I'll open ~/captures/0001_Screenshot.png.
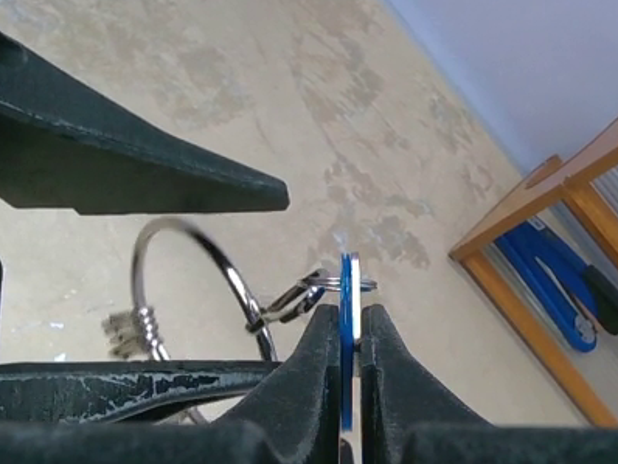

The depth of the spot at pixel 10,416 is 10.9 centimetres.
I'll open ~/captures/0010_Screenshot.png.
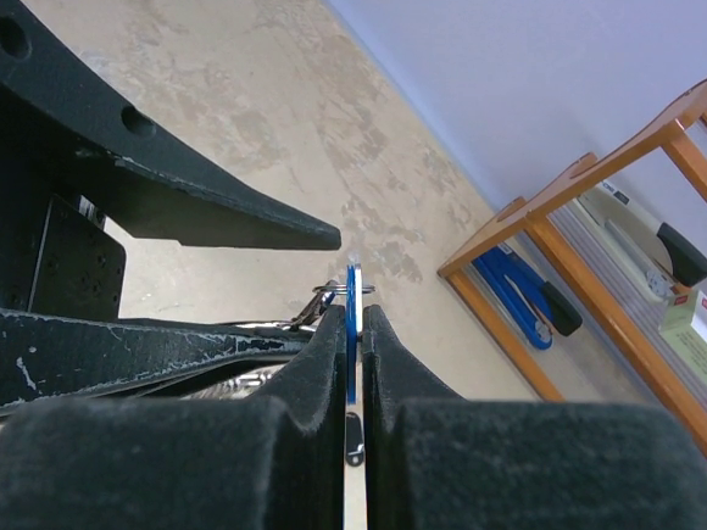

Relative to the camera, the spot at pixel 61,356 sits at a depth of 10.1 centimetres.
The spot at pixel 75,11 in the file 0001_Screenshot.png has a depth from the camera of 51.0 centimetres.
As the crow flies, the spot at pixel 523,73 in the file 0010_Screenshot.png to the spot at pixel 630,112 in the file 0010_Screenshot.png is 13.4 centimetres.
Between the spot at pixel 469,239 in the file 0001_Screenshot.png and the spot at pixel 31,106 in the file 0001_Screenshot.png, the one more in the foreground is the spot at pixel 31,106 in the file 0001_Screenshot.png.
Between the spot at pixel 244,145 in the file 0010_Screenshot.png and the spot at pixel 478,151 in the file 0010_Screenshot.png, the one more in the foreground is the spot at pixel 244,145 in the file 0010_Screenshot.png.
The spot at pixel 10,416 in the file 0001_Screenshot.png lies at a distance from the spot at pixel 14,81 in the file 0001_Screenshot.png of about 6.4 centimetres.
